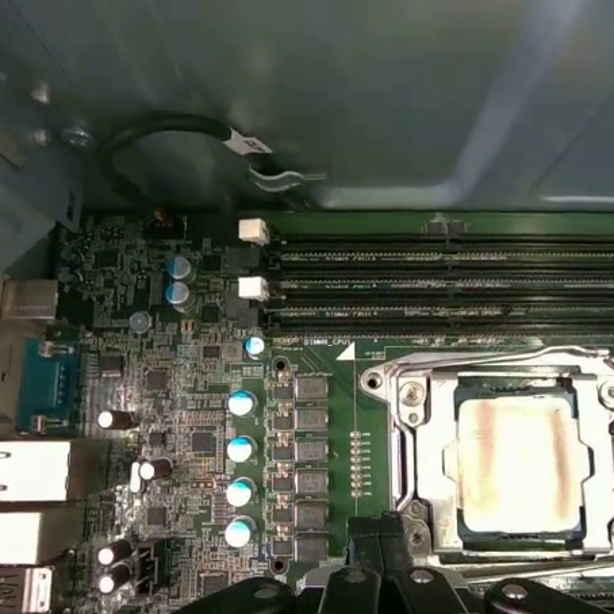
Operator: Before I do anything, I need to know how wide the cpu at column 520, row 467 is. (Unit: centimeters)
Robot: 5.0 cm
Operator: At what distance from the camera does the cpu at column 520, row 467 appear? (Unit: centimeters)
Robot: 17.5 cm
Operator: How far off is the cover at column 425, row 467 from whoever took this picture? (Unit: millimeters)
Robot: 176 mm
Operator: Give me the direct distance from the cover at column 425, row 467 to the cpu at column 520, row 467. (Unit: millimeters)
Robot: 31 mm
